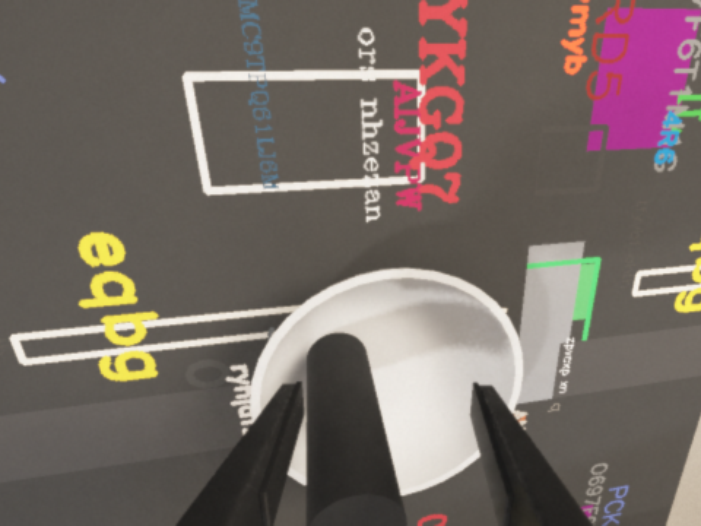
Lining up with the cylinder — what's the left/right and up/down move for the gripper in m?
left 0.011 m; down 0.010 m

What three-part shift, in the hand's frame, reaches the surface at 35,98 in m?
left 0.102 m; up 0.073 m; forward 0.040 m

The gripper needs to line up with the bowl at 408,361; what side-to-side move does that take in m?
right 0.008 m

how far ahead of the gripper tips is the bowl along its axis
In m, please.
~0.058 m

